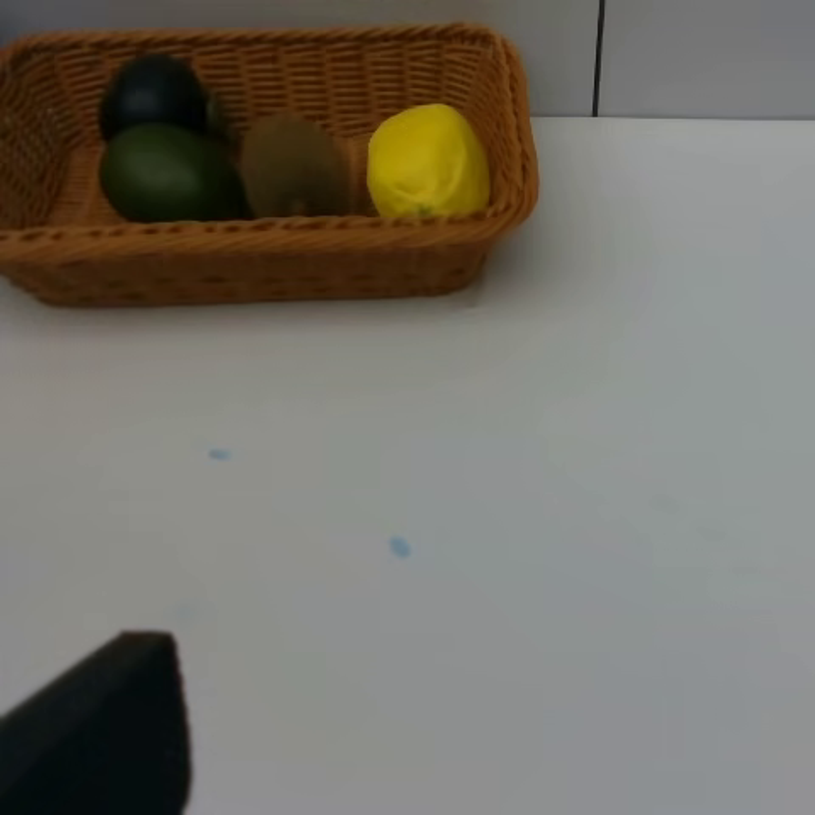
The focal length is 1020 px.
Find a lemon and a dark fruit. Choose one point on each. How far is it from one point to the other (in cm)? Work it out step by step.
Lemon: at (428, 157), depth ≈ 46.5 cm
Dark fruit: at (157, 89), depth ≈ 49.8 cm
Difference in the image plane ≈ 14.0 cm
Depth difference = 49.8 − 46.5 = 3.3 cm
Straight-line distance = √(difference in the image plane² + depth difference²) = √(14.0² + 3.3²) = 14.4 cm
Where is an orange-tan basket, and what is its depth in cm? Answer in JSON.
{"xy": [70, 250], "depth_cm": 41.9}
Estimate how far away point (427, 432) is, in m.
0.440
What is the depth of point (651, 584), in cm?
39.1
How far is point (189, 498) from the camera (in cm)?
41.4
